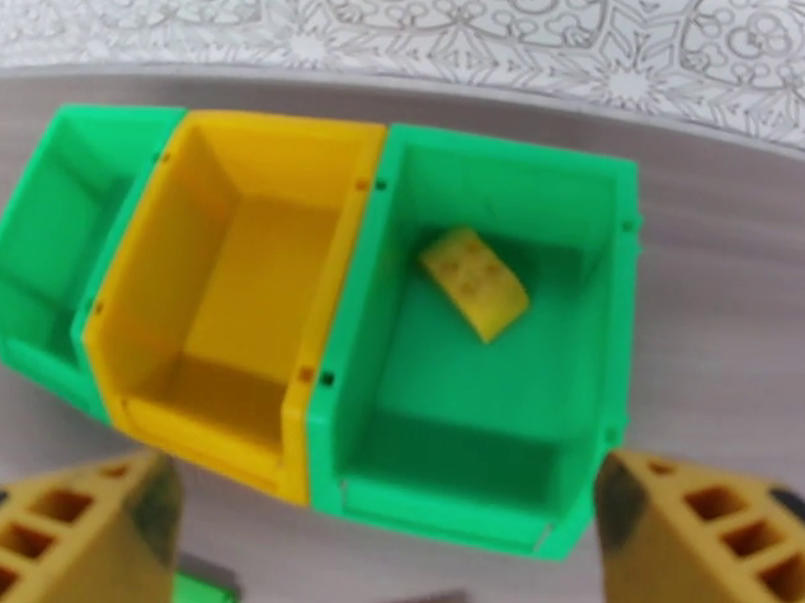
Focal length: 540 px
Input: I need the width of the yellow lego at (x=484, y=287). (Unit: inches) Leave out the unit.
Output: 1.3
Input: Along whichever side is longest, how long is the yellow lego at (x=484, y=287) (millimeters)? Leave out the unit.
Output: 59
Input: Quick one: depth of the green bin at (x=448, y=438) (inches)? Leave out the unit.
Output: 10.0
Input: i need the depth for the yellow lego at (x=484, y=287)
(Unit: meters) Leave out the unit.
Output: 0.267
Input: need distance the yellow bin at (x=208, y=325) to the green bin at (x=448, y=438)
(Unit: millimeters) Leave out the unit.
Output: 153
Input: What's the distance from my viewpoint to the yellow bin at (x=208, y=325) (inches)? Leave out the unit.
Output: 11.8
